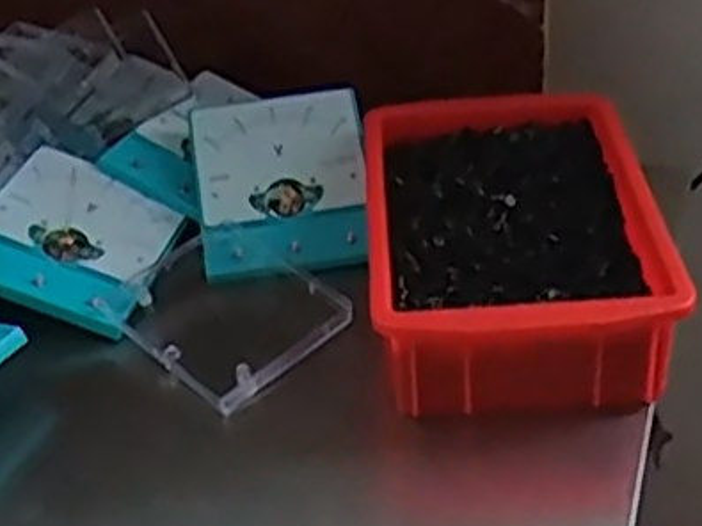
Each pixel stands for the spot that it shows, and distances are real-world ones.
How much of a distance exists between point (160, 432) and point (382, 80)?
0.290m

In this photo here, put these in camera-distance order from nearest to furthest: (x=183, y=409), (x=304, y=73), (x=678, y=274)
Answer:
1. (x=678, y=274)
2. (x=183, y=409)
3. (x=304, y=73)

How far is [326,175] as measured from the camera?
1.944 ft

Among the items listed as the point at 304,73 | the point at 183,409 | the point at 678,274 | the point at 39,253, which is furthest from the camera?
the point at 304,73

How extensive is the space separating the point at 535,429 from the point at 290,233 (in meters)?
0.179

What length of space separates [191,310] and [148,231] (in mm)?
50

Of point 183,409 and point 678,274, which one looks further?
point 183,409

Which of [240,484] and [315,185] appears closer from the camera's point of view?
[240,484]

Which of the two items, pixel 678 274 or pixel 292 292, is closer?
pixel 678 274

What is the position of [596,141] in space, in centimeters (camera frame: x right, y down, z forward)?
(13.0, -6.4, 56.7)

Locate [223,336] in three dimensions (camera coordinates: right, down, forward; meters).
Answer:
(-0.067, 0.039, 0.561)

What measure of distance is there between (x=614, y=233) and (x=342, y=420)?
0.157 metres

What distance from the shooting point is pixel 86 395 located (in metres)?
0.523

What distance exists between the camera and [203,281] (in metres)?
0.572

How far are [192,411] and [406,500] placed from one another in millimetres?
110

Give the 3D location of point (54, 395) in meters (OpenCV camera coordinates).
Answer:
(-0.145, 0.065, 0.527)

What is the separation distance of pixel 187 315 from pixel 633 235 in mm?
234

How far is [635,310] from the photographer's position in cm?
43.5

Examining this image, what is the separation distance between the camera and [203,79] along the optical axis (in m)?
0.670

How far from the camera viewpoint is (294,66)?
69.6 cm

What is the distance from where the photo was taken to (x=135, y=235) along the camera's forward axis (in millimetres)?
579

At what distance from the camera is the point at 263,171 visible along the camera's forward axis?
595mm

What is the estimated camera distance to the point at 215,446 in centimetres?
47.9
